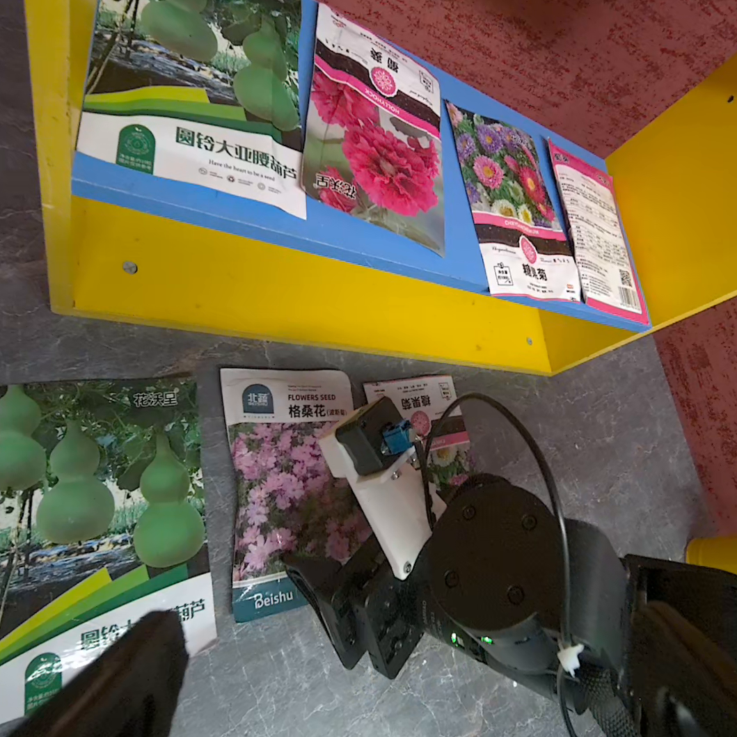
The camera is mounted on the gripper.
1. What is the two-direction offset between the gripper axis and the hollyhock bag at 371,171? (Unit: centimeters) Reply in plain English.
To line the gripper up with the hollyhock bag at 371,171 in its own frame, it should move 2.3 cm to the left and 5.4 cm up.
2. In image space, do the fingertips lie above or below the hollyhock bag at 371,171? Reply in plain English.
The fingertips appear below the hollyhock bag at 371,171 in the photo.
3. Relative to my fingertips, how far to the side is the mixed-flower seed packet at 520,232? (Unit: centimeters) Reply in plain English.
Seen from the wrist camera, the mixed-flower seed packet at 520,232 is offset from the fingertips by 9.6 cm to the right.
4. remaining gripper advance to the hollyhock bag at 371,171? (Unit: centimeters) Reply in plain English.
For the fingertips to be even with the hollyhock bag at 371,171, the arm must advance 27.5 cm.
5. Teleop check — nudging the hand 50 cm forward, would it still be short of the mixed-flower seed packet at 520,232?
no
